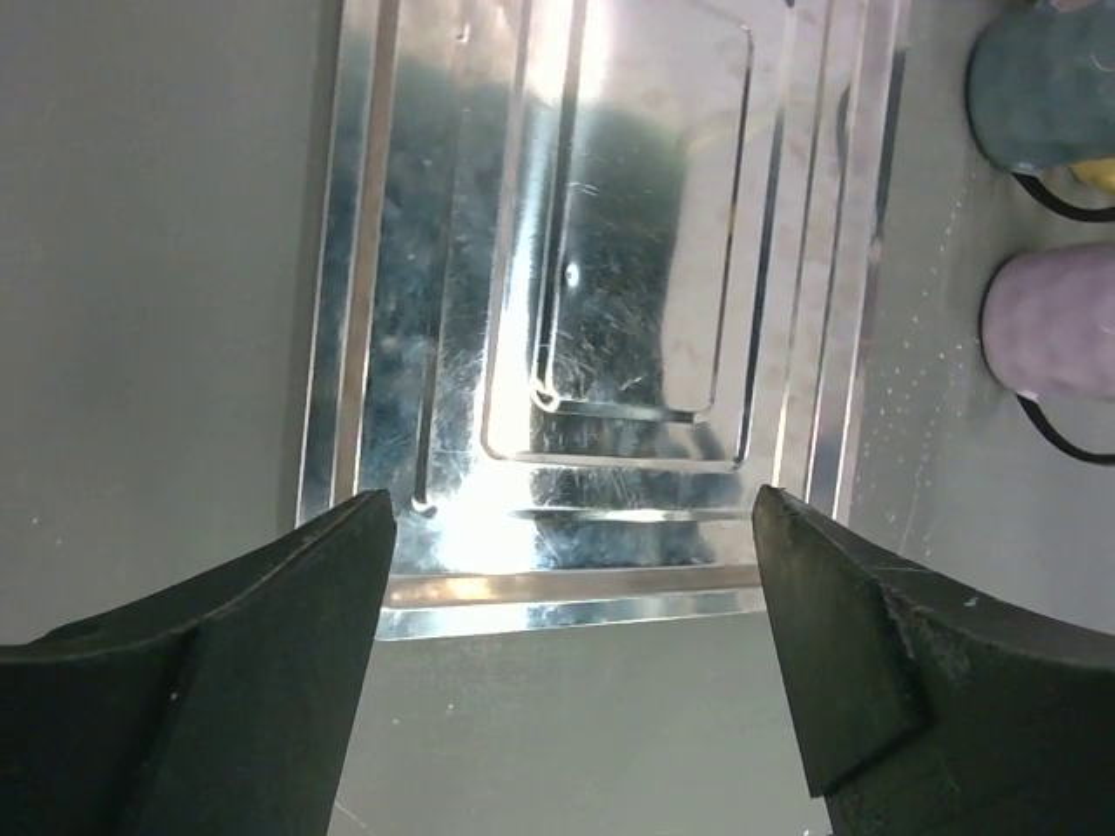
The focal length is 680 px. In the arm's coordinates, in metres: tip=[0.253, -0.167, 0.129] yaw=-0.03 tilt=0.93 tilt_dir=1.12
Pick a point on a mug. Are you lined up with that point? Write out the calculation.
Mug: at (1047, 323)
Where the gripper would land, going straight down: (425, 458)
Gap right in the picture ≈ 0.332 m
Gap up in the picture ≈ 0.058 m
Picture right, in the arm's axes = (cos(yaw), sin(yaw)) = (cos(-0.03), sin(-0.03)) = (1.000, -0.030)
Picture up, in the arm's axes = (-sin(yaw), cos(yaw)) = (0.030, 1.000)
Move = gap right · picture right + gap up · picture up = 0.332 · (1.000, -0.030) + 0.058 · (0.030, 1.000) = (0.334, 0.048) m
Target = tip + move = (0.253, -0.167) + (0.334, 0.048) = (0.587, -0.119) m
Distance to move = √(0.334² + 0.048²) = 0.337 m
Lined up (within 0.02 m)? 0.337 ≥ 0.02, so no
